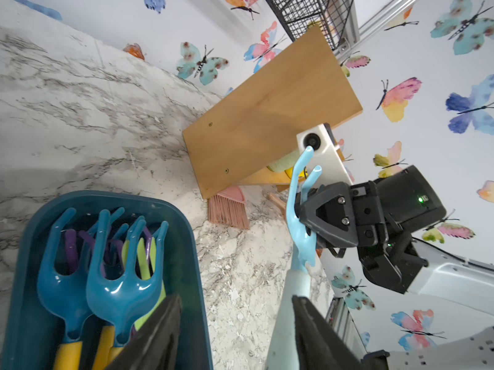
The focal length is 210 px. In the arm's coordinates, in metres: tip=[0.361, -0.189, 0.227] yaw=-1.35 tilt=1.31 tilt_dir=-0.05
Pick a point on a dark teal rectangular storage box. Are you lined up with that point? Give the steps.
Dark teal rectangular storage box: at (35, 329)
Spot straight below the gripper: (86, 347)
Error right in the image ≈ -0.045 m
Error up in the image ≈ 0.009 m
Image right, in the arm's axes = (cos(yaw), sin(yaw)) = (cos(-1.35), sin(-1.35)) = (0.219, -0.976)
Image up, in the arm's axes = (-sin(yaw), cos(yaw)) = (0.976, 0.219)
Move = error right × image right + error up × image up = -0.045 × (0.219, -0.976) + 0.009 × (0.976, 0.219) = (-0.001, 0.046) m
Target = tip + move = (0.361, -0.189) + (-0.001, 0.046) = (0.360, -0.143) m
Length of the move = √((-0.001)² + 0.046²) = 0.046 m
Lined up (within 0.02 m)? 0.046 ≥ 0.02, so no
